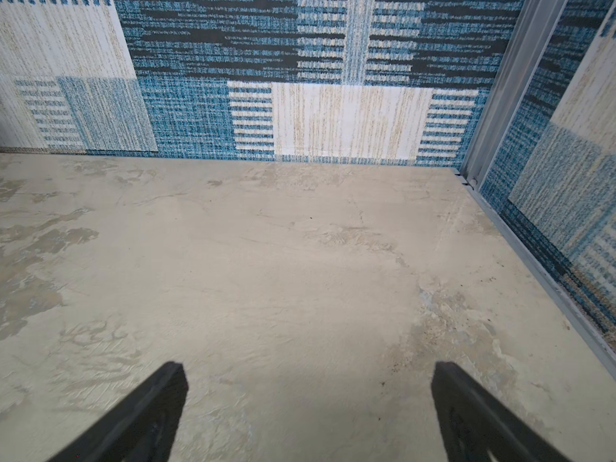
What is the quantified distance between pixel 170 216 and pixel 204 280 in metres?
0.117

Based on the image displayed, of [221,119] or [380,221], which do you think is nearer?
[380,221]

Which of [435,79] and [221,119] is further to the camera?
[221,119]

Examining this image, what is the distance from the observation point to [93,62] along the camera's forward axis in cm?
40.5

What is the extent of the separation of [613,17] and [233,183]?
0.460m

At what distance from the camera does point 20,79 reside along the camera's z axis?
419mm

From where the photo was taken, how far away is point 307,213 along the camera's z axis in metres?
0.339

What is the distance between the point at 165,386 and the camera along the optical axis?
0.277 ft

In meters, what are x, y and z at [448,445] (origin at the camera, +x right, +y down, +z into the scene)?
(0.046, 0.066, 0.088)

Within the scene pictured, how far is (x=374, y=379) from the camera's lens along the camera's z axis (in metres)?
0.193

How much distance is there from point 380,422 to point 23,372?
25.3 centimetres

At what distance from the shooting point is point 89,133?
0.467m

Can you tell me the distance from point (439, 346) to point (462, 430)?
0.480 feet

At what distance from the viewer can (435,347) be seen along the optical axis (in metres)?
0.212

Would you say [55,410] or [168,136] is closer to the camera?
[55,410]

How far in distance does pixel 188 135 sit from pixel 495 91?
0.499 m

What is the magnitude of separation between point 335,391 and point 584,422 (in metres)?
0.167

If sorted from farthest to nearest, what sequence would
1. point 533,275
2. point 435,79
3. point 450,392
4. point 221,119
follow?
point 221,119, point 435,79, point 533,275, point 450,392

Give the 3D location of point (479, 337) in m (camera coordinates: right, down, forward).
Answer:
(0.142, 0.082, 0.220)

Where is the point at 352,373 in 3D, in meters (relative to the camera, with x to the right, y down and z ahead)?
(0.033, 0.098, 0.196)

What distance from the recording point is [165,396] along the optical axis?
8.4 centimetres

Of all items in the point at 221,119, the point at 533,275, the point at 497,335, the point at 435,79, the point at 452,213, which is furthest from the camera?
the point at 221,119

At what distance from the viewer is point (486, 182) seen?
45.7 centimetres
